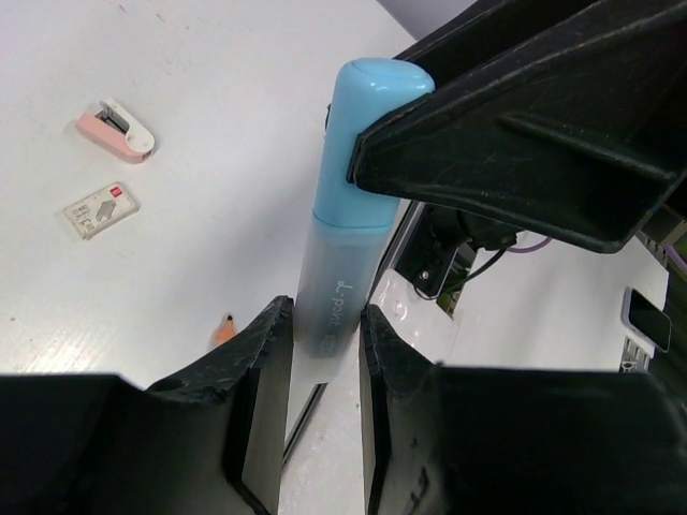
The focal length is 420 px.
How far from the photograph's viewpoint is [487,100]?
97 millimetres

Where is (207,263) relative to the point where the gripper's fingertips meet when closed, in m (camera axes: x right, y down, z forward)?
(-0.137, -0.015, 0.293)

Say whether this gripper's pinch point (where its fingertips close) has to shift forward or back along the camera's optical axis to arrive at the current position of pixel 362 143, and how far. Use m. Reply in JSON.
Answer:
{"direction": "back", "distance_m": 0.048}

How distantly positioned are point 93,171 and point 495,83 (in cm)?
41.8

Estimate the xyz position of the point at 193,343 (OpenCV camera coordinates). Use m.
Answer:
(-0.151, 0.083, 0.423)

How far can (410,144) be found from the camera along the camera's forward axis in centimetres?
10.1

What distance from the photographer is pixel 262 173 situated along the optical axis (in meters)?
0.488

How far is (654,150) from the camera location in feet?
0.352

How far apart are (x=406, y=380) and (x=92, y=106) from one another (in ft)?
1.506

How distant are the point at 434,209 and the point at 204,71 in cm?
33.1

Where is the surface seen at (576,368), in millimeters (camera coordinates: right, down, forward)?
(392, 180, 702)

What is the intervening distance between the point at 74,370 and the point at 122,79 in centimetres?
29.1

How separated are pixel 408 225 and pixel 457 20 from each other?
1.519 ft

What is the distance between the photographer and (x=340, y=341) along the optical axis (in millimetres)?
150

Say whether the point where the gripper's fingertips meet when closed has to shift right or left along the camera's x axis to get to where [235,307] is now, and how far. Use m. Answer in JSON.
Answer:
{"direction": "left", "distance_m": 0.109}

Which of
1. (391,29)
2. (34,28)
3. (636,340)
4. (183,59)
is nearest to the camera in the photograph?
(34,28)

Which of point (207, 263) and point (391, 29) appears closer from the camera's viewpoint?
point (207, 263)

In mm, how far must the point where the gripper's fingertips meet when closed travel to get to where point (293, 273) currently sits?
342

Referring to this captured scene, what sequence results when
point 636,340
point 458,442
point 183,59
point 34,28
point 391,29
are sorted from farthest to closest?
point 636,340 → point 391,29 → point 183,59 → point 34,28 → point 458,442

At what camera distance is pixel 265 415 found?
9.1 centimetres

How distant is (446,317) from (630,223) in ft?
1.572

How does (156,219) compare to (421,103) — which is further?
(156,219)

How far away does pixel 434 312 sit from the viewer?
573 millimetres

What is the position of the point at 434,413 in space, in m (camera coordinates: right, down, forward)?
(0.009, 0.014, 0.040)

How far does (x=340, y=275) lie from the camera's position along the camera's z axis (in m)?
0.128

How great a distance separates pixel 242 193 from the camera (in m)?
0.473

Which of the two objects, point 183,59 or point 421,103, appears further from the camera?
point 183,59
